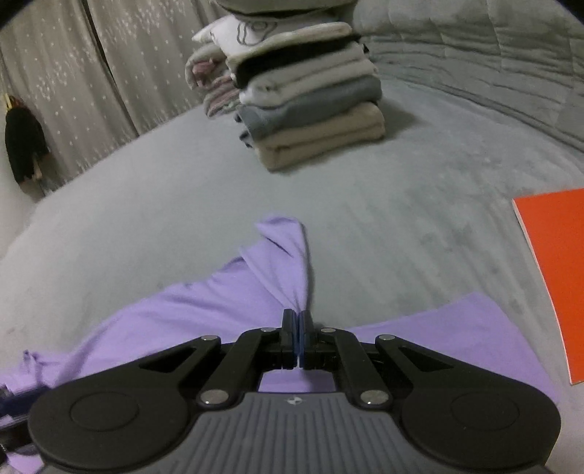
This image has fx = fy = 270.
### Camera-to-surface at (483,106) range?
32.0 cm

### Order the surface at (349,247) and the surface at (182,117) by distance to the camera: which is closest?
the surface at (349,247)

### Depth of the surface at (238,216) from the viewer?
31.1 cm

